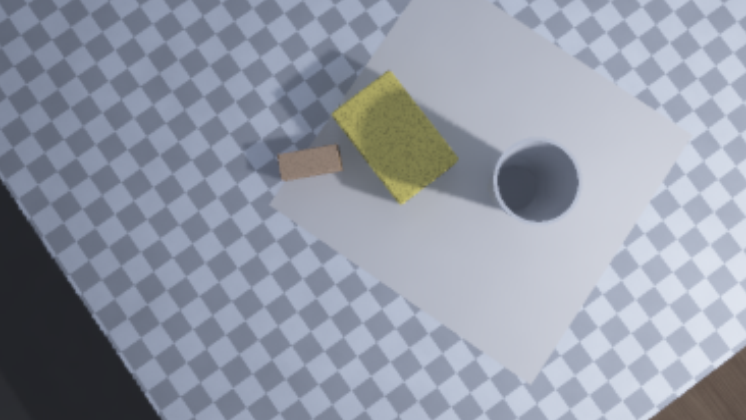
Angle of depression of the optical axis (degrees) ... 87
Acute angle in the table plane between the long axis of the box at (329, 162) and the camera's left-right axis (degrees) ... 10
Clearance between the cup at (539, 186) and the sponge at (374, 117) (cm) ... 3.3
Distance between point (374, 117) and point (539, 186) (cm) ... 16.9
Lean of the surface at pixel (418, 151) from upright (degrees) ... 90
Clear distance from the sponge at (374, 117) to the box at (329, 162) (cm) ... 1.2
